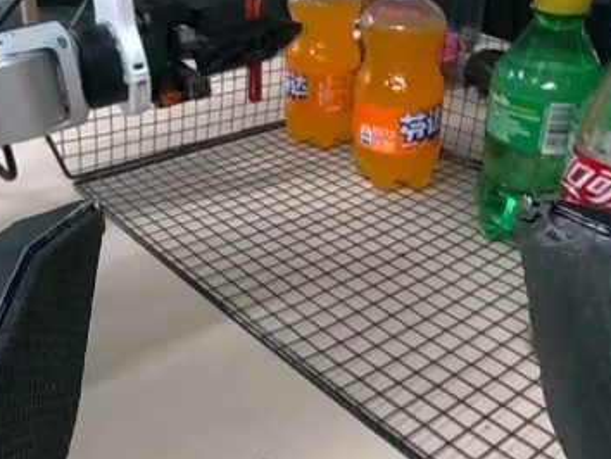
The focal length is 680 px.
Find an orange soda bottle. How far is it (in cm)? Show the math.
Position in the image: (397, 85)
Endpoints: (360, 71), (441, 74)
Size in pixels = sqrt((441 - 360)**2 + (74 - 71)**2) = 81 px
Actual size ~ 5.3 cm
Distance = focal length * actual size / size in pixels = 680 * 5.3 / 81 = 44.5 cm
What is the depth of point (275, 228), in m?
0.430
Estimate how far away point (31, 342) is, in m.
0.072
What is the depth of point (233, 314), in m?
0.347
